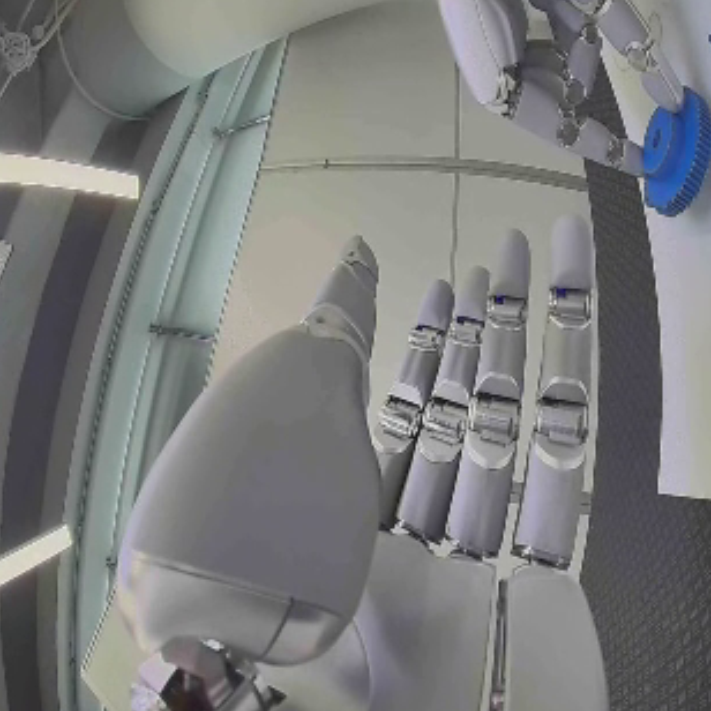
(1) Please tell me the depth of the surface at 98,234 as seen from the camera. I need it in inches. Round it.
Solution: 56 inches.
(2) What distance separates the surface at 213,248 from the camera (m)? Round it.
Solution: 1.80 metres.
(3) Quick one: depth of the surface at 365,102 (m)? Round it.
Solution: 1.14 metres.
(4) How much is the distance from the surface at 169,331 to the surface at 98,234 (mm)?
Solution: 681 millimetres.
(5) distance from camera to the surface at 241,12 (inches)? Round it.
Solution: 41 inches.
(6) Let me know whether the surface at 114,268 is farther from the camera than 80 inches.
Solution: No.
